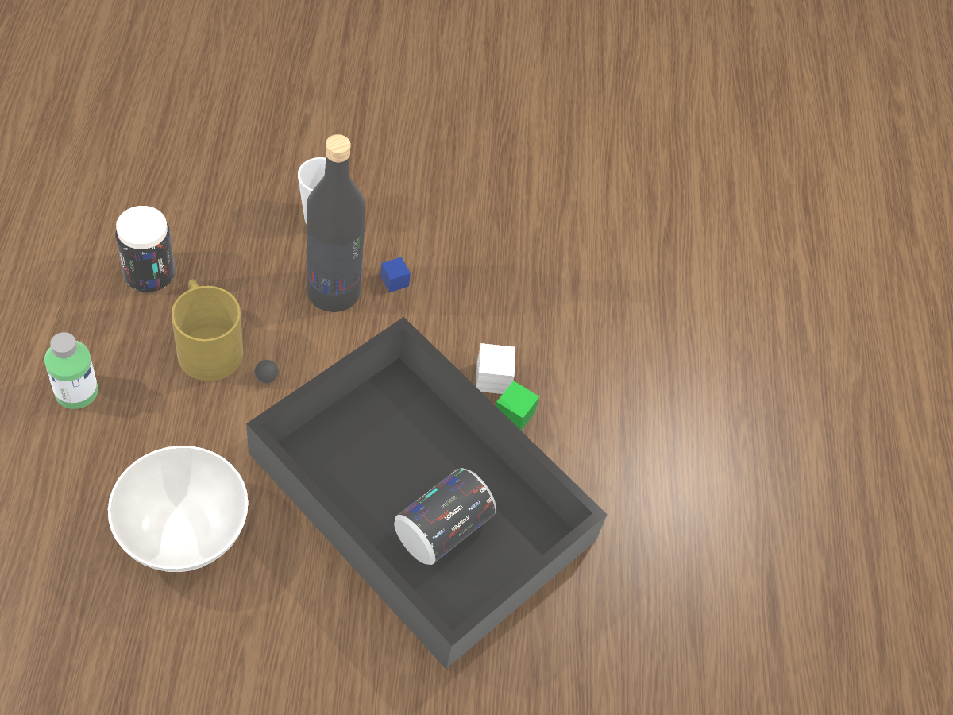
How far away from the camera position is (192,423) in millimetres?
1688

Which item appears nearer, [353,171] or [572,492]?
[572,492]

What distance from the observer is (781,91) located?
7.063ft

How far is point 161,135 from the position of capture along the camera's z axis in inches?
76.87

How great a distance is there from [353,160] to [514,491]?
0.598 m

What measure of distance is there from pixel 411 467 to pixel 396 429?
6.0 centimetres

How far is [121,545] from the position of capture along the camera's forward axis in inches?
59.70

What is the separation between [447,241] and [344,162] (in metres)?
0.339

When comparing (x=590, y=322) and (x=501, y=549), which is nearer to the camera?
(x=501, y=549)

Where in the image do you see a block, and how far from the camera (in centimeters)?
[495,368], 173.1 centimeters

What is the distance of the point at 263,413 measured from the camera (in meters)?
1.622

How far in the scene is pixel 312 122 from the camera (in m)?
2.000

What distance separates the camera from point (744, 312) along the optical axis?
1.889 meters

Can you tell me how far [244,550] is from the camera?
1.599m

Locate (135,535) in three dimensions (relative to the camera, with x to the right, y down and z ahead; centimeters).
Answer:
(-41.4, 21.5, 157.6)

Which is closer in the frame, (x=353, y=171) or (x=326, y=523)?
(x=326, y=523)

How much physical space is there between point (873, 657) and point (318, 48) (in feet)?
4.071

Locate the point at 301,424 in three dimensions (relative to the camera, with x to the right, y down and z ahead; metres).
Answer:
(-0.229, 0.088, 1.697)
